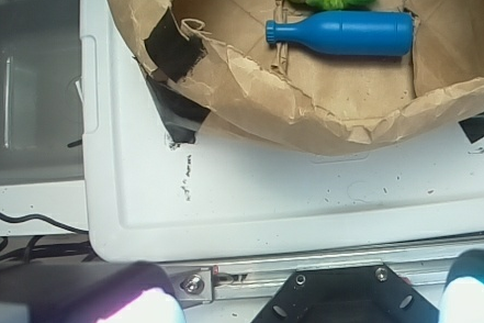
Question: Width of the blue bottle greater than 0.01 metres? Answer yes or no.
Answer: yes

Question: What's the biggest dimension of the blue bottle (meters)? Use a full sentence.
Answer: In the real world, the longest dimension of the blue bottle is about 0.108 metres.

